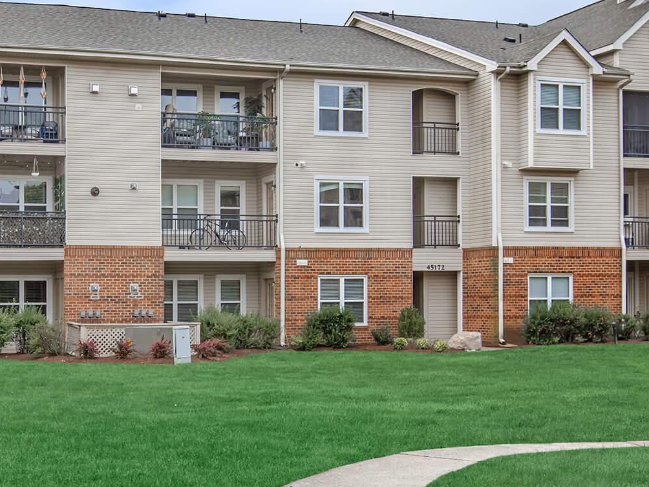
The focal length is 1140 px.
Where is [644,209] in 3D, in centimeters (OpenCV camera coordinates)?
(1034, -108, 3762)

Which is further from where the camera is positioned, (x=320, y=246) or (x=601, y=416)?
(x=320, y=246)

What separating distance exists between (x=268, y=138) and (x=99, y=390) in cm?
1545

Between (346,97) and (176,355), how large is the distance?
10.9m

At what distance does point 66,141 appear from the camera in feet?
97.6

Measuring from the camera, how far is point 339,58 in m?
32.9

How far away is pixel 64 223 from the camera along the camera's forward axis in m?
29.7

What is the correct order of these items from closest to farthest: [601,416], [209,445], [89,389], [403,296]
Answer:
[209,445] < [601,416] < [89,389] < [403,296]

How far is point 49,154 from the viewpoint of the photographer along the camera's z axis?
1181 inches

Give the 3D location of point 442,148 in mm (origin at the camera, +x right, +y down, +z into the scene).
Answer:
(3508, -2838, 34491)

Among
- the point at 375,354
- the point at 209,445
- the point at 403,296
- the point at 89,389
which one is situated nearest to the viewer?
the point at 209,445

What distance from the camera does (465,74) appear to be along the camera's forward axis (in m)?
33.8

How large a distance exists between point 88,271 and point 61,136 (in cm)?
367

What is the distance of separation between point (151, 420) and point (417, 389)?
6070 millimetres

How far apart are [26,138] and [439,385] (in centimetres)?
1525

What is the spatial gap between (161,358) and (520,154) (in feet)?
43.7

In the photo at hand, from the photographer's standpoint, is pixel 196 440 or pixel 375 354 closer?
pixel 196 440

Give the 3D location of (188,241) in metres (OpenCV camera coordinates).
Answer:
(-3.79, -0.05, 31.50)

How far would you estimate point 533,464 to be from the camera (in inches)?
419

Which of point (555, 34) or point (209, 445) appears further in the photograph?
point (555, 34)

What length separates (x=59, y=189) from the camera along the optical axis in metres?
30.8

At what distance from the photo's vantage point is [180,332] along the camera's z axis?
25.3m

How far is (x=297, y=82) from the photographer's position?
106 feet
